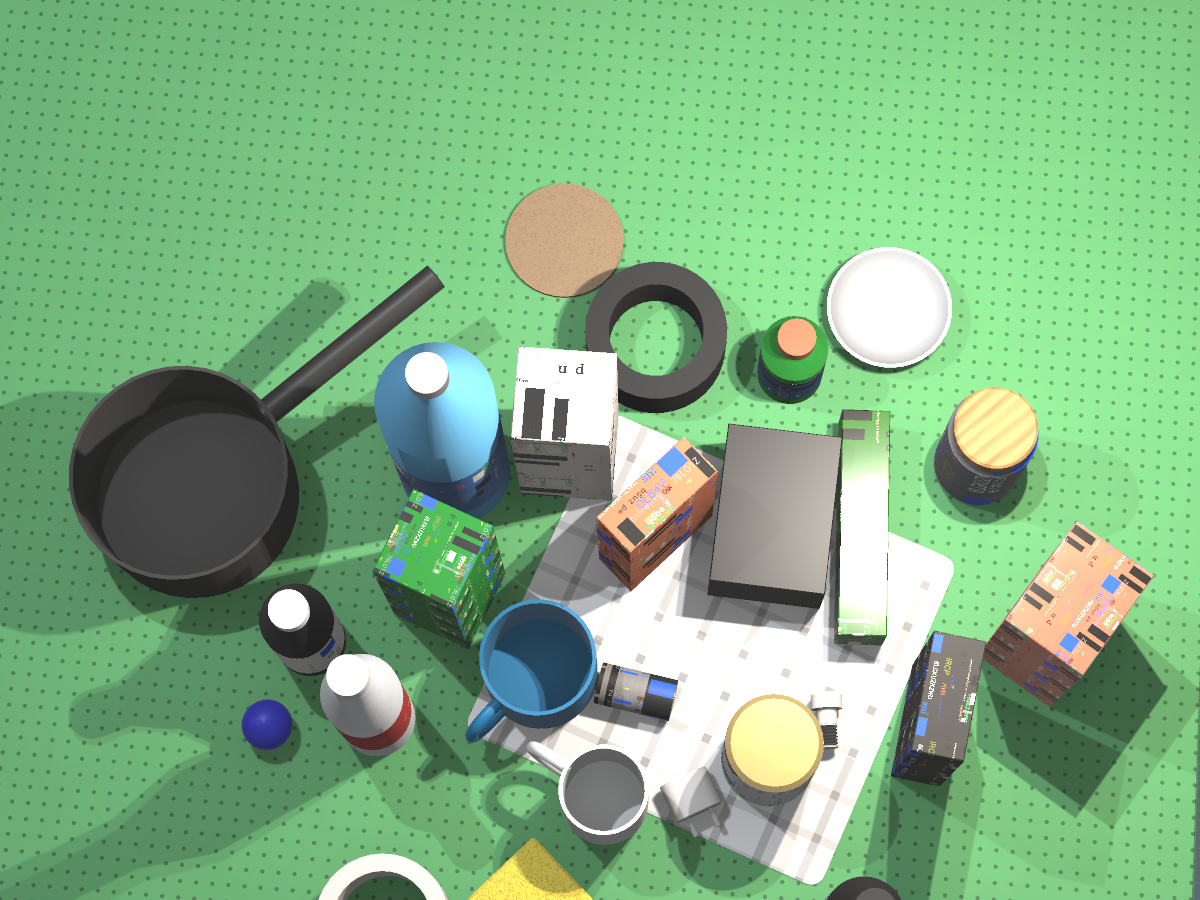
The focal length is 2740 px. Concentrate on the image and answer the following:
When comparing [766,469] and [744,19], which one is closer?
[766,469]

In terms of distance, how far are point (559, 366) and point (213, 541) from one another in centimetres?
35.4

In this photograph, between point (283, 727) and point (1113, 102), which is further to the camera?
point (1113, 102)

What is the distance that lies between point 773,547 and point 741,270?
0.836ft

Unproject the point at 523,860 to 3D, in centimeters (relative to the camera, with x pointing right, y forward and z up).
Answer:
(-5.9, 211.7, -31.8)

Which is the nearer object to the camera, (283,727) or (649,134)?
(283,727)

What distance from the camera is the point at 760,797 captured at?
208.9 centimetres

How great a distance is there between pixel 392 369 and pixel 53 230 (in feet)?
1.432

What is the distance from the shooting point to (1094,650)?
2002 millimetres

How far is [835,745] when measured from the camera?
2.140 meters

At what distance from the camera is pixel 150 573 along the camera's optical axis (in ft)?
6.892

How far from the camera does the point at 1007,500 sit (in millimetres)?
2201

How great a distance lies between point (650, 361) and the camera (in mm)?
2232

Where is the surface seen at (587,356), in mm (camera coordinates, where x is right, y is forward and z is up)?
(-9, 2032, 69)

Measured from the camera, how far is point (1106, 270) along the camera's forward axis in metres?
2.244

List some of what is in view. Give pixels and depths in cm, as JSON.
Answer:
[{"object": "bolt", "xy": [827, 715], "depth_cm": 214.3}, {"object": "battery", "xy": [635, 691], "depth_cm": 213.6}]

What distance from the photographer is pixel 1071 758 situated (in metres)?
2.153

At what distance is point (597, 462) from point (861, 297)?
302 mm
